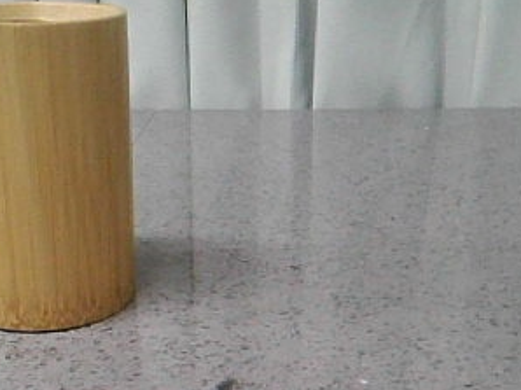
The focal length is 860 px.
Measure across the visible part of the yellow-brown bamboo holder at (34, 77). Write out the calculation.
True span ≈ 14.9 cm
Opposite edges: (28, 2), (43, 328)
Span in the image = √((43 - 28)² + (328 - 2)²) = 326 px
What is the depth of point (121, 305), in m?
0.39
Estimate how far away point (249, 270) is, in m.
0.43
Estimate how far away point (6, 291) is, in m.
0.36
